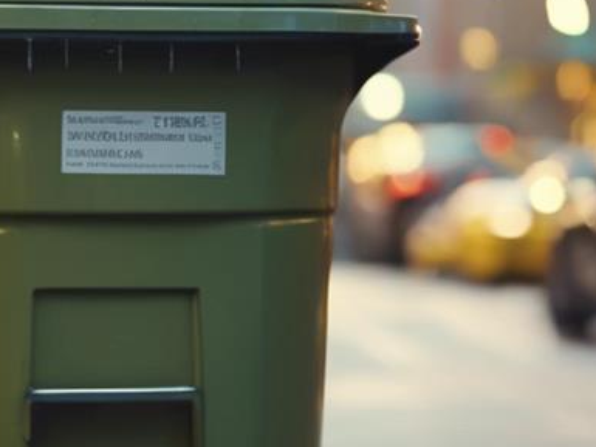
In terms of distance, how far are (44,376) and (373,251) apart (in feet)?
88.9

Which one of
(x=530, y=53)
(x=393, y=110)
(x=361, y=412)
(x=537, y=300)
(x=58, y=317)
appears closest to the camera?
(x=58, y=317)

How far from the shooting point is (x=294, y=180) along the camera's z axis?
18.3 ft

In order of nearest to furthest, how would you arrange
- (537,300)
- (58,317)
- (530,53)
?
1. (58,317)
2. (537,300)
3. (530,53)

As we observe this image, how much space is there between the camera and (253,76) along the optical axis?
18.2 feet

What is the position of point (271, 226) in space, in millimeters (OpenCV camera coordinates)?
(-54, 6, 5506)

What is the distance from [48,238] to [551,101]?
6142cm

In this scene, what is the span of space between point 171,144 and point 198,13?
28 cm

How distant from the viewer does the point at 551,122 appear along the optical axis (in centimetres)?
6614

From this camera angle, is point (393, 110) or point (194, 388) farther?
point (393, 110)

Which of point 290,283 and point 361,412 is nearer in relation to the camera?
point 290,283

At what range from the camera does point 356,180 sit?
34619 mm

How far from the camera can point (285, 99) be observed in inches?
220

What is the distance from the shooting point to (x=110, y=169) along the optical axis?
17.8 feet

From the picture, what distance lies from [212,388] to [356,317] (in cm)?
1490

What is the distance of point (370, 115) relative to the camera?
217 ft

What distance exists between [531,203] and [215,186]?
69.1ft

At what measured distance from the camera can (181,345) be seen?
543cm

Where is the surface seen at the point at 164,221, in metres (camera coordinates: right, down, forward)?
(-0.27, 0.00, 5.43)

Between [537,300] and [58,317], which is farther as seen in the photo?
[537,300]

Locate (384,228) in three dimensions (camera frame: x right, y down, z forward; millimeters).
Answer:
(1034, 56, 31882)

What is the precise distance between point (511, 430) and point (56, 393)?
6315 mm

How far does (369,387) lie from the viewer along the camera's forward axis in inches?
538
